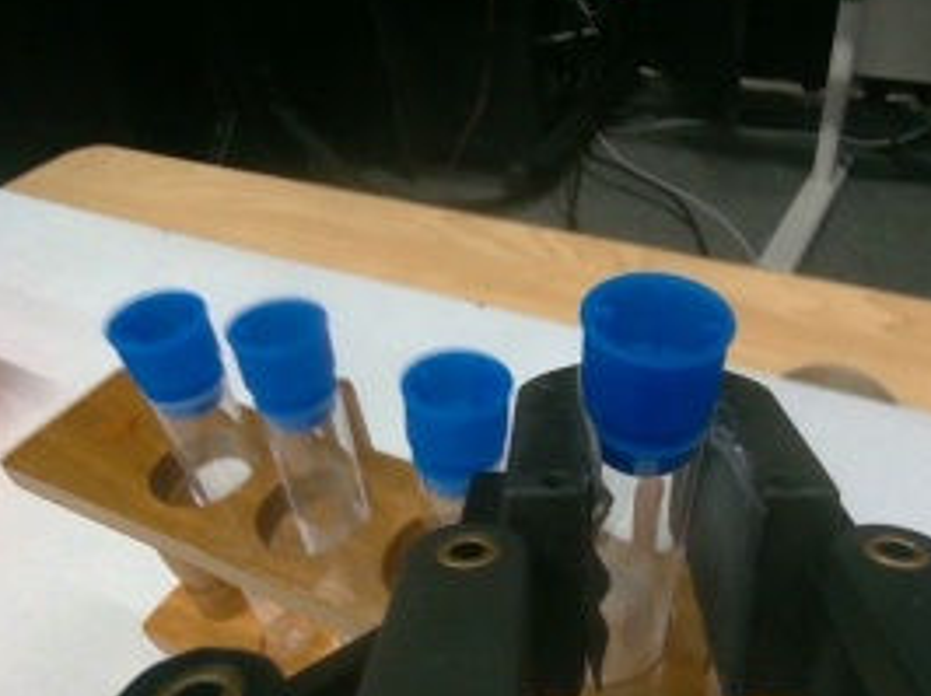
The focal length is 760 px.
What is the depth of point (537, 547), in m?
0.07
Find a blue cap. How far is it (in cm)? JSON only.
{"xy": [659, 320], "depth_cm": 6.9}
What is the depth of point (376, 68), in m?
1.39
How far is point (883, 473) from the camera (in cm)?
25.4
